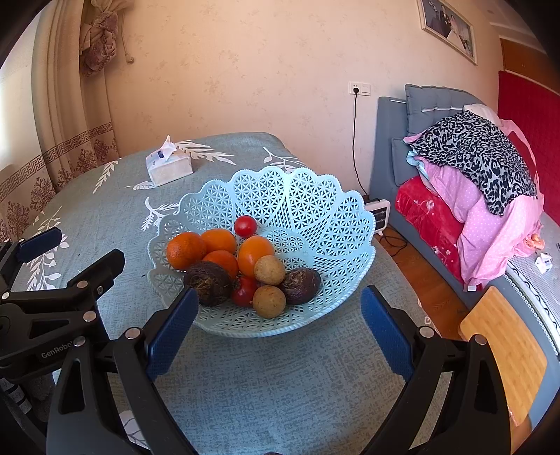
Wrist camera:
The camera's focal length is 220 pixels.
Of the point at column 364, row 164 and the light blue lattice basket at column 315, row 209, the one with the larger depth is the point at column 364, row 164.
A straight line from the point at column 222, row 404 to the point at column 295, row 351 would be 2.7 in long.
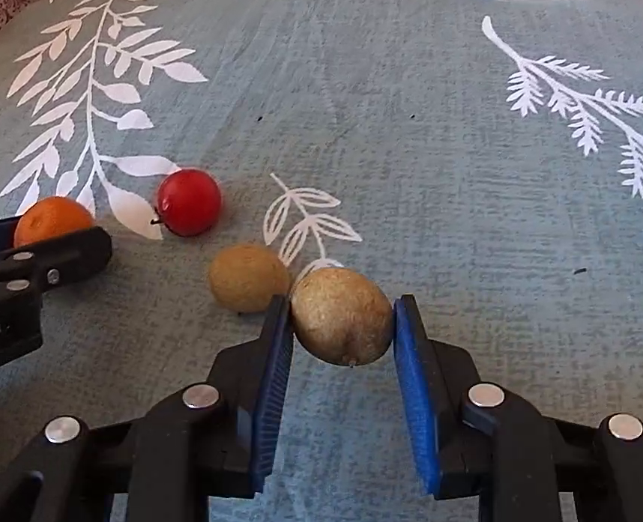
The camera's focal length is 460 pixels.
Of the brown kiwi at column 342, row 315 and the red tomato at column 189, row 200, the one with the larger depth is the red tomato.
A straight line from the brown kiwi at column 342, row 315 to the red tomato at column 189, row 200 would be 3.9 in long.
